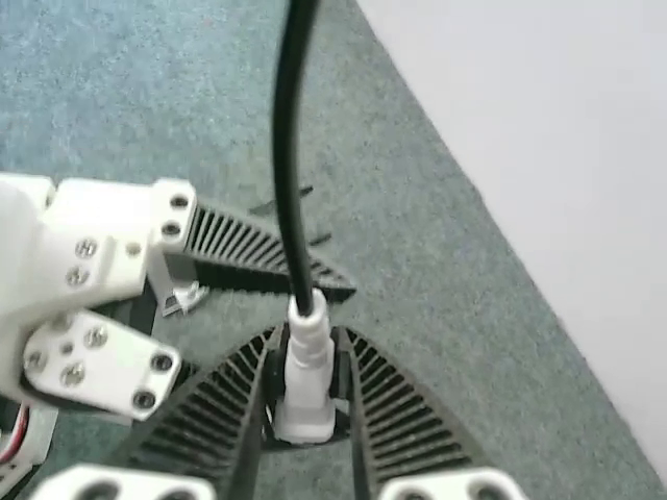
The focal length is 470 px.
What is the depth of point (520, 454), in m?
0.433
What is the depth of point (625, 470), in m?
0.465
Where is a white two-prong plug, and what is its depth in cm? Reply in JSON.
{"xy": [304, 401], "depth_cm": 12.6}
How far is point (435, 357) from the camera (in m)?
0.455
